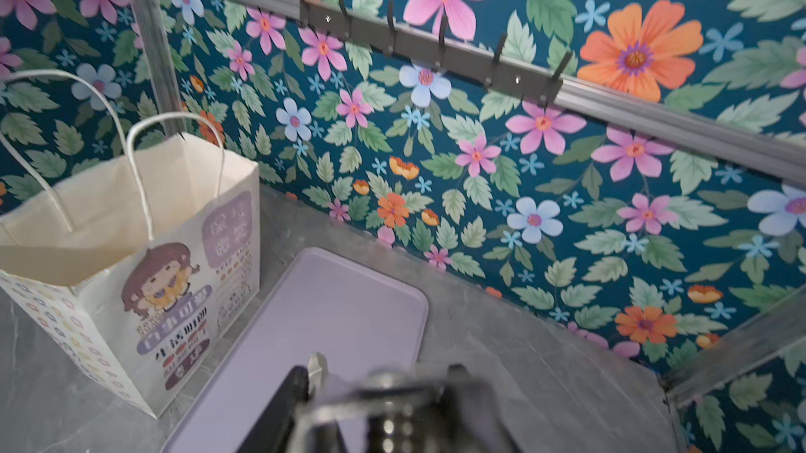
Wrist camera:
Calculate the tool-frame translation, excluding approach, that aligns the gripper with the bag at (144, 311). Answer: Left by 22.8 cm, down by 15.3 cm
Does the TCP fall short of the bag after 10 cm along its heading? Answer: Yes
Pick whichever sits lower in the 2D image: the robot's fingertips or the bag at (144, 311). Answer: The robot's fingertips
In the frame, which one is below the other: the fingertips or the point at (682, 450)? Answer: The point at (682, 450)
